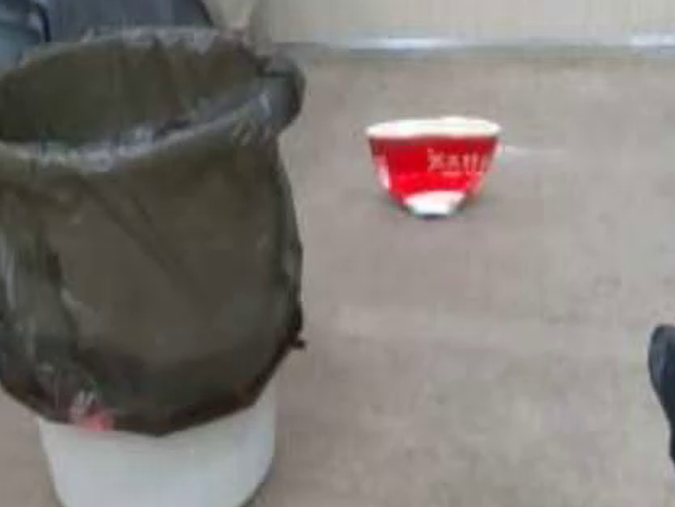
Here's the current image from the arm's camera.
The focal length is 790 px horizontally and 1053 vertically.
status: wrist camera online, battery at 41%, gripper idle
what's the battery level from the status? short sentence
The battery is at 41%.
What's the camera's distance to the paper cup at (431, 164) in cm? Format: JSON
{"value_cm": 102.8}
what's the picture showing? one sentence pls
A white bin with a dark plastic liner stands on the left, with a red and white cup or bowl on the greyish floor to its right and a dark object at the right edge.
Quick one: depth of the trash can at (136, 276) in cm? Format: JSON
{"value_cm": 49.7}
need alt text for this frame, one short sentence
A bag-lined trash can beside a red and white cup-like container on a grey floor.
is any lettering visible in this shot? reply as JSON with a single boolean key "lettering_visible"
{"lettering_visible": true}
